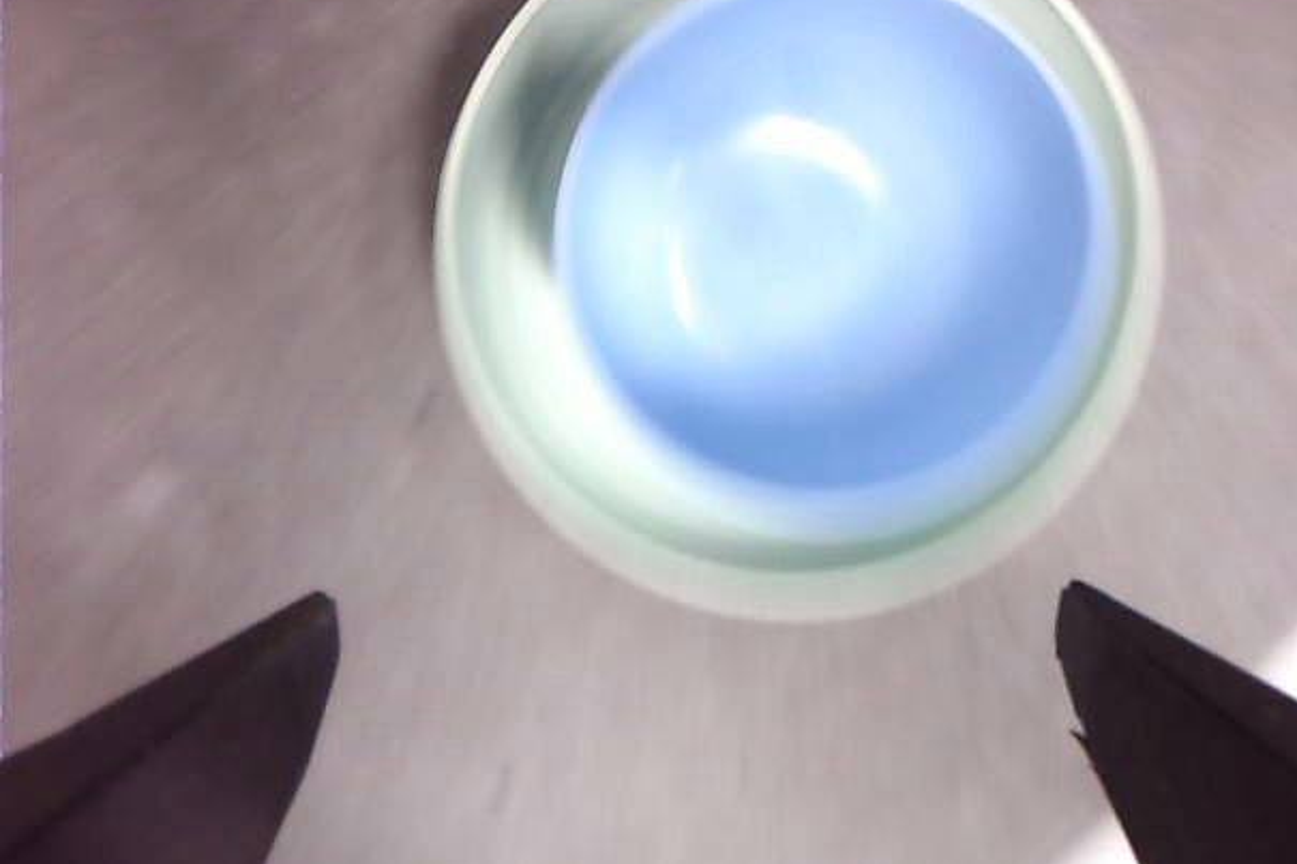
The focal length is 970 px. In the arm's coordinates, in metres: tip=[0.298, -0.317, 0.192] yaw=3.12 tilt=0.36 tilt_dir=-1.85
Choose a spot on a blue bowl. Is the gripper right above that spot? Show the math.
Blue bowl: at (841, 260)
Going straight down, the gripper lands at: (653, 476)
Error right in the picture ≈ 0.056 m
Error up in the picture ≈ 0.063 m
Picture right, in the arm's axes = (cos(yaw), sin(yaw)) = (cos(3.12), sin(3.12)) = (-1.000, 0.022)
Picture up, in the arm's axes = (-sin(yaw), cos(yaw)) = (-0.022, -1.000)
Move = error right × picture right + error up × picture up = 0.056 × (-1.000, 0.022) + 0.063 × (-0.022, -1.000) = (-0.057, -0.062) m
Goal = tip + move = (0.298, -0.317) + (-0.057, -0.062) = (0.241, -0.379) m
Distance to move = √((-0.057)² + (-0.062)²) = 0.084 m
Lined up (within 0.02 m)? 0.084 ≥ 0.02, so no
